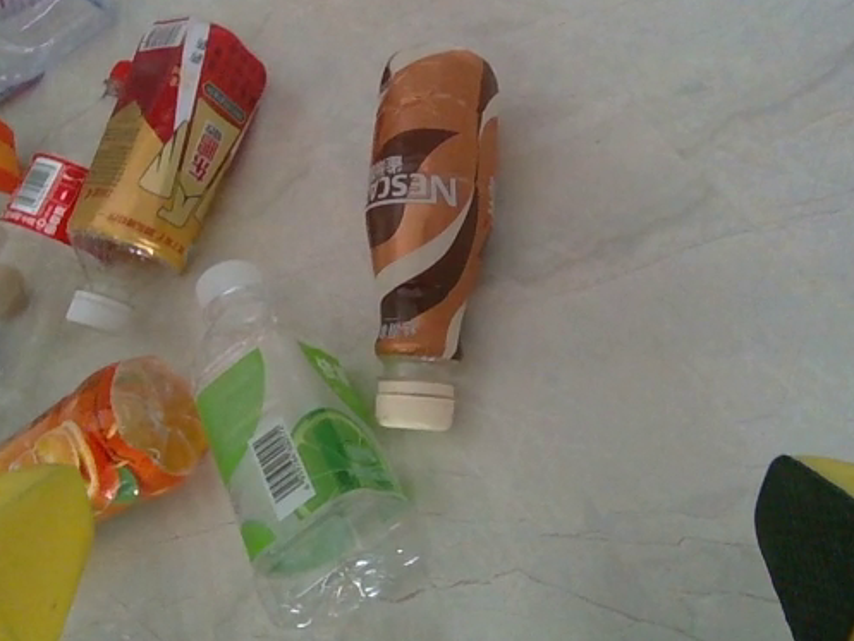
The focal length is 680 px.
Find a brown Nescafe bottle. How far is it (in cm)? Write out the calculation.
Position in the image: (430, 213)
Opposite edges: (407, 429), (445, 51)
Size in the image = √((445 − 407)² + (429 − 51)²) = 380 px
True size ≈ 16.1 cm
Depth = focal length × true size ÷ size in the image = 680 × 16.1 ÷ 380 = 28.8 cm
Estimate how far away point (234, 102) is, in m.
0.395
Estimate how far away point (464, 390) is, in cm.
29.3
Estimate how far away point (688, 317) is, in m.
0.266
